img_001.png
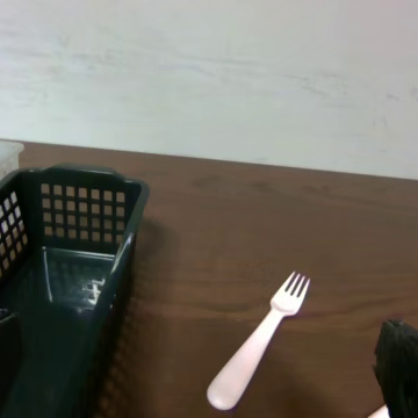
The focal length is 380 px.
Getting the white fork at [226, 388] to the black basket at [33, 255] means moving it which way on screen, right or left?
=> Left
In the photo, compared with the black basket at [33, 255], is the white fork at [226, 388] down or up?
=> Down
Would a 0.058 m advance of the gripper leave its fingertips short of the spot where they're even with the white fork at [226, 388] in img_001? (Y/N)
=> Y
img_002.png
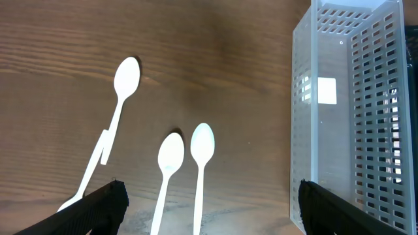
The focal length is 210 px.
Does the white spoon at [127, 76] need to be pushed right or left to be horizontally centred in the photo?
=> Right
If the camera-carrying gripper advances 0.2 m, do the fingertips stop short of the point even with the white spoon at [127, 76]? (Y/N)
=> Y
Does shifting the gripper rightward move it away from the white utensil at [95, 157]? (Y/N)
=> Y
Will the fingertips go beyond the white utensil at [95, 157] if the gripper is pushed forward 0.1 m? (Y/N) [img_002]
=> N
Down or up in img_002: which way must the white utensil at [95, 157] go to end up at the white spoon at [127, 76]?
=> Up
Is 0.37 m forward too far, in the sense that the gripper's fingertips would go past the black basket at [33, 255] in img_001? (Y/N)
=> Y
